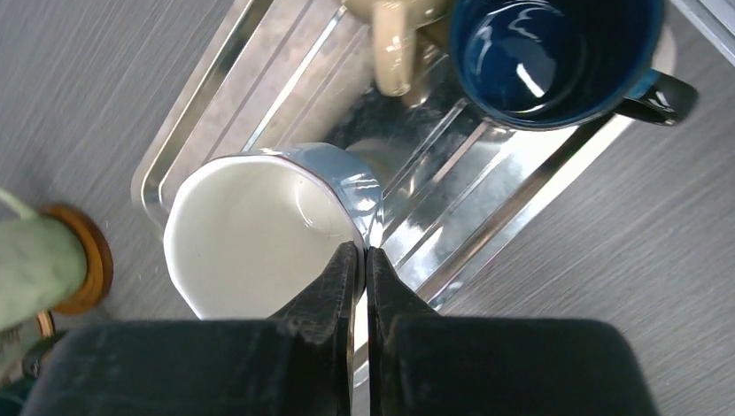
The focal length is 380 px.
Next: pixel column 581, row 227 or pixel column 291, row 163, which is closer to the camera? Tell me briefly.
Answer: Pixel column 291, row 163 is closest.
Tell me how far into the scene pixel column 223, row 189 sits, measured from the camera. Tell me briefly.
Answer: Close to 157 mm.
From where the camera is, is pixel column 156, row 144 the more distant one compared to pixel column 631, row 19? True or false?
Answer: true
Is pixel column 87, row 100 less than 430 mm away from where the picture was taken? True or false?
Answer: true
